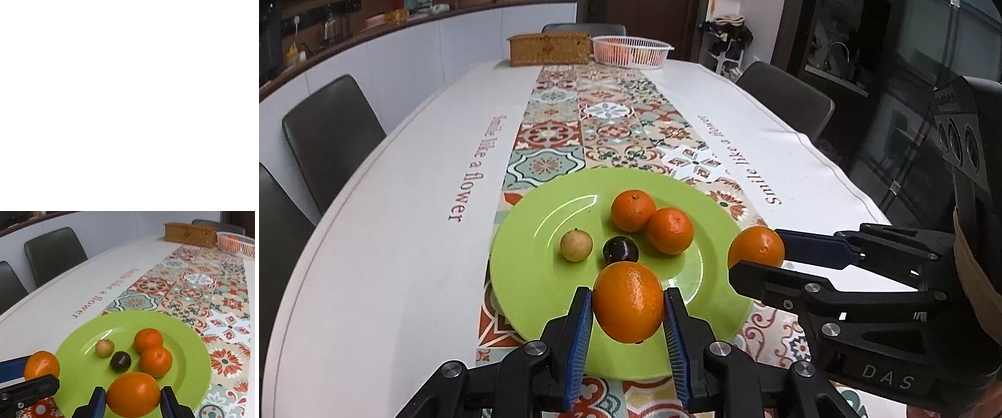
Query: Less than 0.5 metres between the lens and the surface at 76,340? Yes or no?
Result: Yes
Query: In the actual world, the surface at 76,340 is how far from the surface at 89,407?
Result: About 0.20 metres
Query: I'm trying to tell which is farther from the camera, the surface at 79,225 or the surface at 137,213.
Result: The surface at 137,213
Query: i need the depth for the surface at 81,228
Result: About 1.22 metres
